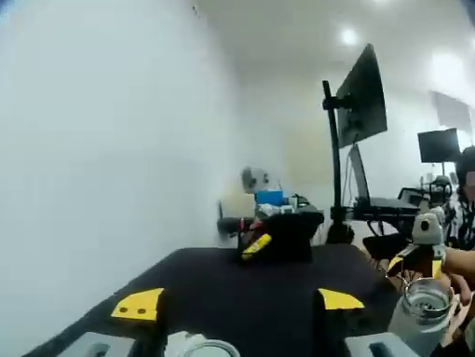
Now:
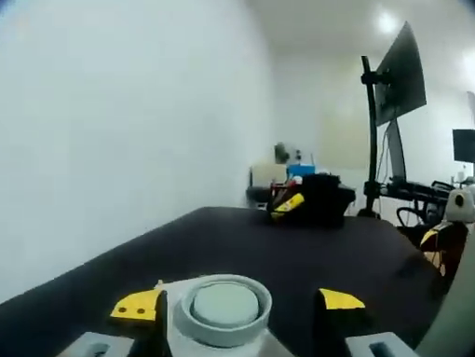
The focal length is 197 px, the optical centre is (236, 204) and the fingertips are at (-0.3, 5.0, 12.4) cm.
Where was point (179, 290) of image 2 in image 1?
[175, 349]
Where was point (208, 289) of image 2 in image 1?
[197, 350]
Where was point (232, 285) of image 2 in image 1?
[213, 347]
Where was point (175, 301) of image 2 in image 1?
out of view
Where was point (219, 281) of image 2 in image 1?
[203, 344]
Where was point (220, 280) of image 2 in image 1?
[204, 343]
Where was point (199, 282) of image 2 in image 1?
[190, 345]
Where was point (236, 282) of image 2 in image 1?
[215, 345]
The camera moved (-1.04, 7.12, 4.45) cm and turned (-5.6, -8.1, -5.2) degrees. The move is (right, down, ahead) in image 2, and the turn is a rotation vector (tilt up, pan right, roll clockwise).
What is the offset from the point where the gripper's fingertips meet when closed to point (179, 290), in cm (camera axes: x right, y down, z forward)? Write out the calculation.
Match in image 1: (175, 349)
Lens distortion: too large to triangulate
Depth by eye ≈ 15.6 cm
Right of the camera ≈ -5.1 cm
Down from the camera ≈ 7.5 cm
Offset = (right, down, depth) - fingertips = (-5.1, 7.5, 15.6) - (-0.3, 5.0, 12.4) = (-4.8, 2.5, 3.2) cm
If I closed now, would that point be between the fingertips? no
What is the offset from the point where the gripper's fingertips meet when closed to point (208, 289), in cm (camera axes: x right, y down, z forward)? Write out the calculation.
Match in image 1: (197, 350)
Lens distortion: too large to triangulate
Depth by eye ≈ 13.0 cm
Right of the camera ≈ -2.0 cm
Down from the camera ≈ 6.0 cm
Offset = (right, down, depth) - fingertips = (-2.0, 6.0, 13.0) - (-0.3, 5.0, 12.4) = (-1.7, 1.0, 0.6) cm
If I closed now, would that point be between the fingertips? maybe
